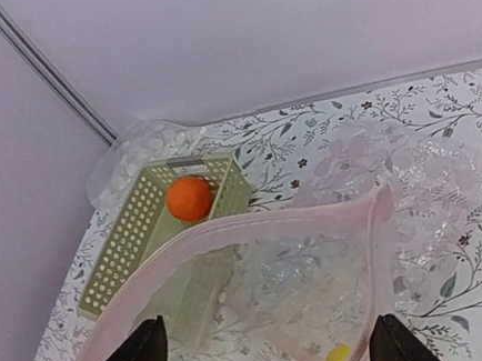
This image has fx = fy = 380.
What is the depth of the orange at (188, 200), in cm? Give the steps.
Physical size ≈ 7.2 cm
Edge pixels: (188, 177), (188, 221)
Size in the image = 221 − 177 = 44 px
Depth = focal length × physical size ÷ size in the image = 380 × 7.2 ÷ 44 = 62.2 cm
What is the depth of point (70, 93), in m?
0.833
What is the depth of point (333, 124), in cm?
62.3
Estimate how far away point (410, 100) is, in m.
0.575
